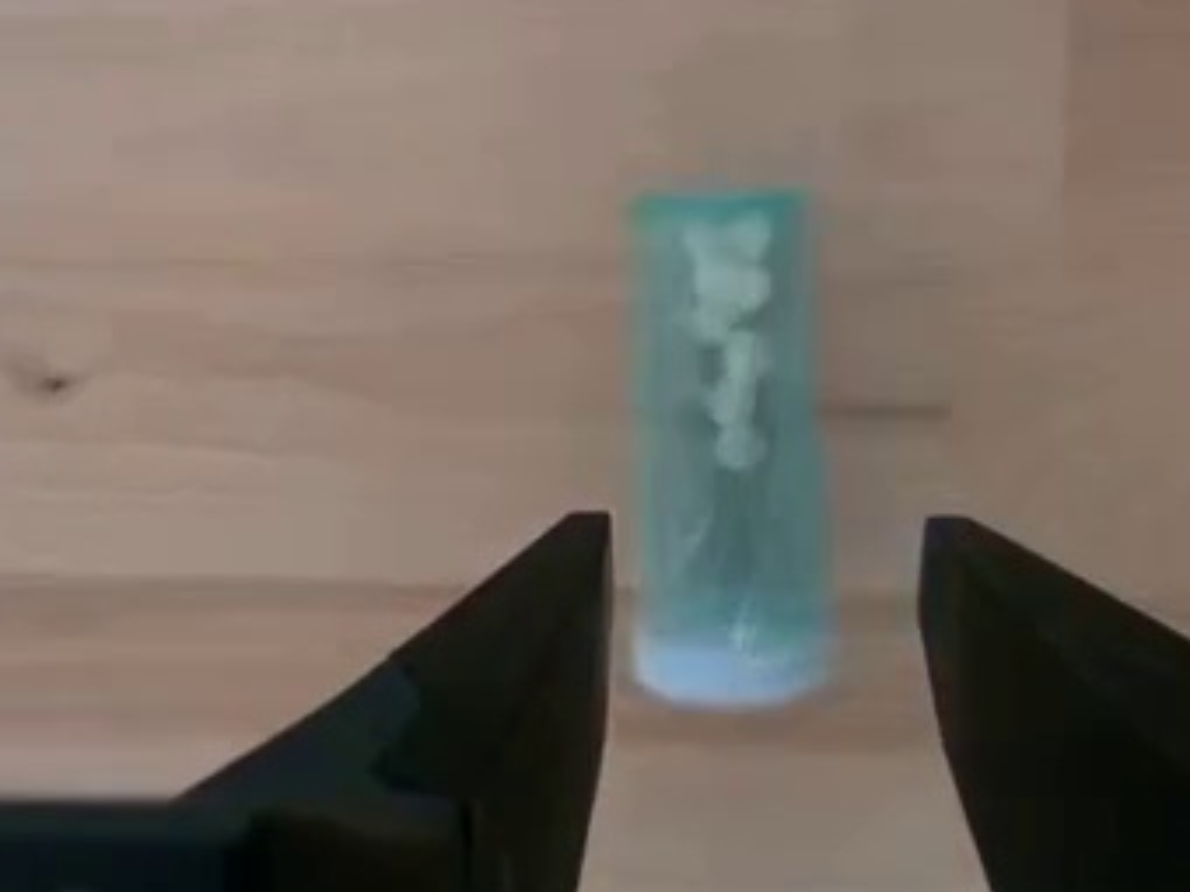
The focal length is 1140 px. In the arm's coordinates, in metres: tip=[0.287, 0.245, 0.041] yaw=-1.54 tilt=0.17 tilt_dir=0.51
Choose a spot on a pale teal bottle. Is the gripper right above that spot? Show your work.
Pale teal bottle: pixel (722, 418)
Where the gripper would land: (775, 434)
Gap right in the image: about -0.007 m
Gap up in the image: about 0.002 m
Image right, in the arm's axes = (cos(yaw), sin(yaw)) = (cos(-1.54), sin(-1.54)) = (0.031, -1.000)
Image up, in the arm's axes = (-sin(yaw), cos(yaw)) = (1.000, 0.031)
Move = gap right * image right + gap up * image up = -0.007 * (0.031, -1.000) + 0.002 * (1.000, 0.031) = (0.002, 0.007) m
Target = tip + move = (0.287, 0.245) + (0.002, 0.007) = (0.289, 0.252) m
Distance to move = sqrt(0.002^2 + 0.007^2) = 0.007 m
Lined up (within 0.02 m)? 0.007 < 0.02, so yes
